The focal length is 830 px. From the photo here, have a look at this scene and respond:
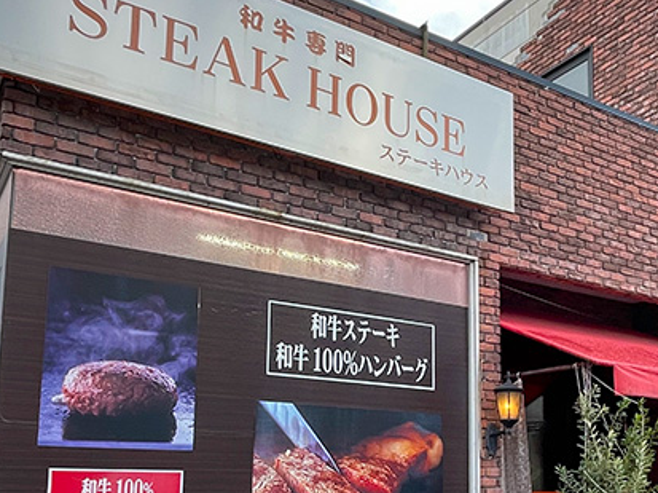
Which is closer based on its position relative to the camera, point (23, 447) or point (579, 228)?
point (23, 447)

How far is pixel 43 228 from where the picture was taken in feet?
17.1

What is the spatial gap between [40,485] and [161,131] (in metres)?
2.35

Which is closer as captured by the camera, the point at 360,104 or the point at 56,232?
the point at 56,232

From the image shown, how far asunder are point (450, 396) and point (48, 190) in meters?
3.30

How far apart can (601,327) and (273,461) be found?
480 centimetres

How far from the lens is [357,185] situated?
6494 mm

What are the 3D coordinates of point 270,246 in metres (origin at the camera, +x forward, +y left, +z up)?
(6.00, 0.41, -0.01)

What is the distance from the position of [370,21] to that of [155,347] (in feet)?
10.7

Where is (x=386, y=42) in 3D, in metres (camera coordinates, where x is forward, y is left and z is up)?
(6.81, -0.47, 1.60)

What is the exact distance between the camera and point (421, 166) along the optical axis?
21.7 ft

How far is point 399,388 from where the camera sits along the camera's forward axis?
6.32m

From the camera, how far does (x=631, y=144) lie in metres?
8.48

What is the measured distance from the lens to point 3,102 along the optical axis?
17.2ft

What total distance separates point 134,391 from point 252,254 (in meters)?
1.26

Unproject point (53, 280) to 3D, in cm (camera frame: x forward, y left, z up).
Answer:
(518, 163, -21)

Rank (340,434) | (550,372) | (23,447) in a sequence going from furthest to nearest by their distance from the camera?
(550,372)
(340,434)
(23,447)

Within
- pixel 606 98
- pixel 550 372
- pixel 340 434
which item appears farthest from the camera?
pixel 606 98

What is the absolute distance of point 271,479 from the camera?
18.4 ft

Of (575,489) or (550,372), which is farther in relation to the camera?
(550,372)

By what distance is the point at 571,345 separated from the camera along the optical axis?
6787mm

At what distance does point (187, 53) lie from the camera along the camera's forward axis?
5.66 m

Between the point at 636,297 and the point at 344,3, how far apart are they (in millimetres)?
4010
